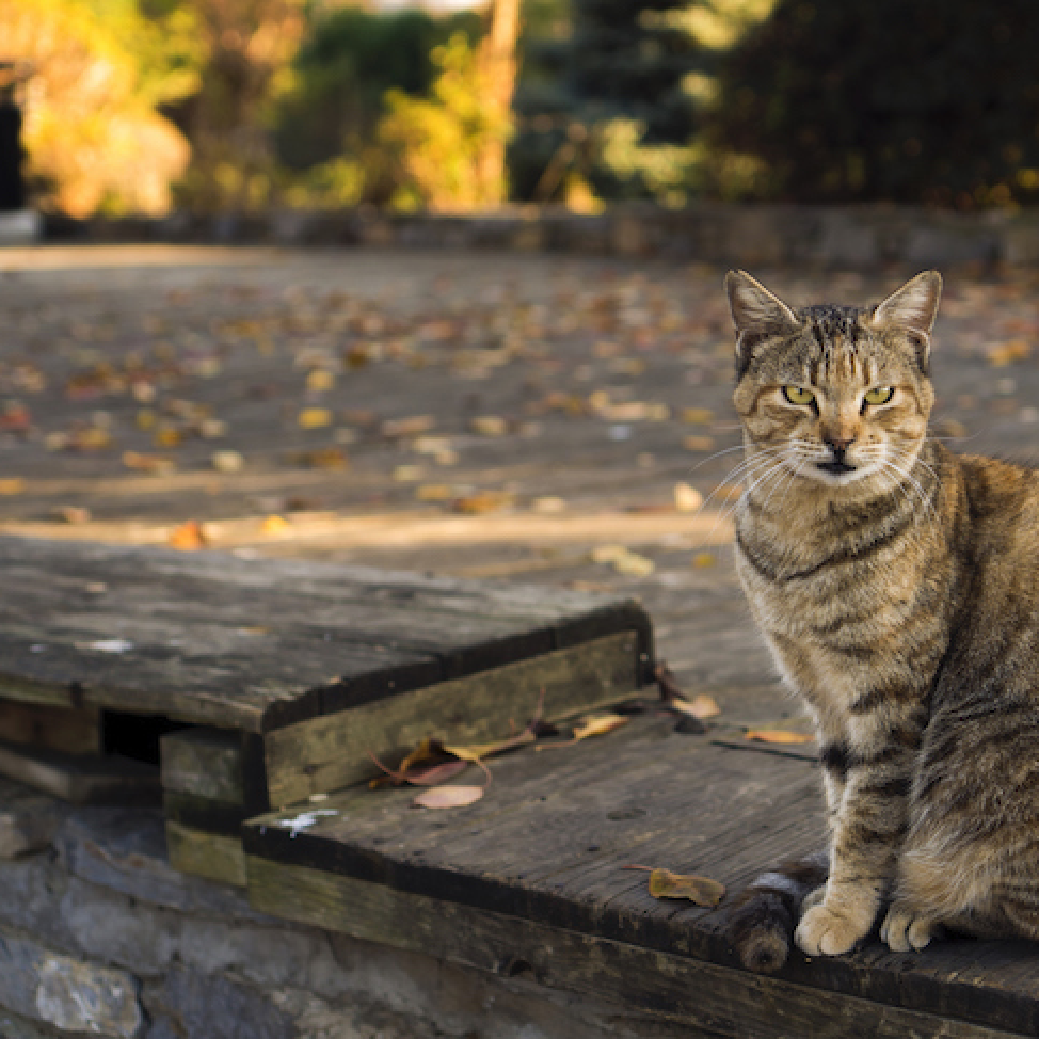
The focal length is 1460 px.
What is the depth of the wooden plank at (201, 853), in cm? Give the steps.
Opposite edges: (166, 843), (245, 863)
True size: about 17.6 cm
Size in the image = sqrt((245 - 166)^2 + (863 - 843)^2) = 81 px
Depth = focal length * true size / size in the image = 1460 * 17.6 / 81 = 317.2 cm
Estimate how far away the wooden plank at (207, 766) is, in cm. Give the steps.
Opposite edges: (160, 766), (241, 766)
True size: about 17.5 cm
Size in the image = 241 - 160 = 81 px
Depth = focal length * true size / size in the image = 1460 * 17.5 / 81 = 315.4 cm
